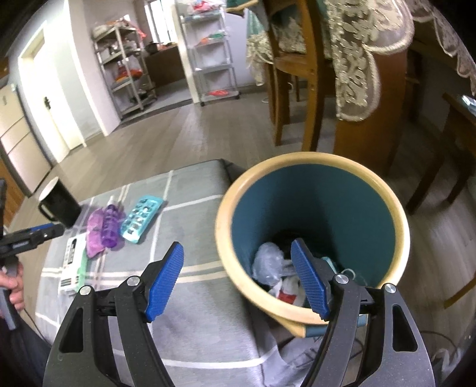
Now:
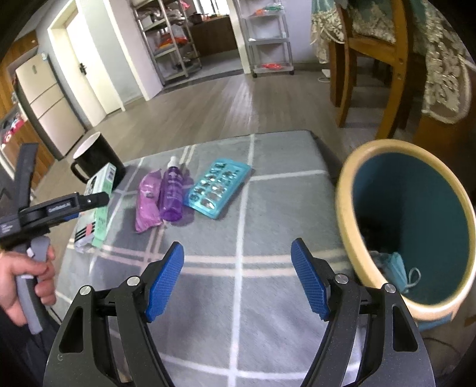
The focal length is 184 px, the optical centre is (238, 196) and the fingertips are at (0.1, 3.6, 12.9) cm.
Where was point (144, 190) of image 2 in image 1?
[91, 224]
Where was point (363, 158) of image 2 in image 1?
[254, 177]
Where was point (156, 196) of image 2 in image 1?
[100, 228]
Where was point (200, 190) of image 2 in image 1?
[128, 222]
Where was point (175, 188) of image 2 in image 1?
[111, 222]
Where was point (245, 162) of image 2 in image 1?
[161, 196]
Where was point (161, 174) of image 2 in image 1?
[103, 211]
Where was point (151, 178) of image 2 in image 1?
[97, 215]
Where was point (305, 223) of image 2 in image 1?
[198, 241]
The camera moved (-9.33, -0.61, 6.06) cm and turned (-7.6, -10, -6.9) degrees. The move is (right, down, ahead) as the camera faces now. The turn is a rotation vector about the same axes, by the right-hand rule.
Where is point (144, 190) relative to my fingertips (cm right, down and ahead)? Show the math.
Same point in image 1: (91, 224)
Lens distortion: too large to triangulate
Estimated depth: about 26.6 cm
Right of the camera: about -15.0 cm
Down from the camera: about -1.1 cm
Offset = (right, down, depth) - fingertips = (-15.0, -1.1, 26.6) - (0.1, 3.6, 12.9) = (-15.1, -4.7, 13.7) cm
Would closing now pinch that exact spot? no
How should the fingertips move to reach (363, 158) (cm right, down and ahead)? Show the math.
Same point in image 1: (254, 177)
Lens distortion: too large to triangulate
Estimated depth: about 20.1 cm
Right of the camera: about 16.8 cm
Down from the camera: about -5.2 cm
Offset = (right, down, depth) - fingertips = (16.8, -5.2, 20.1) - (0.1, 3.6, 12.9) = (16.7, -8.8, 7.2) cm
Would closing now pinch that exact spot? no
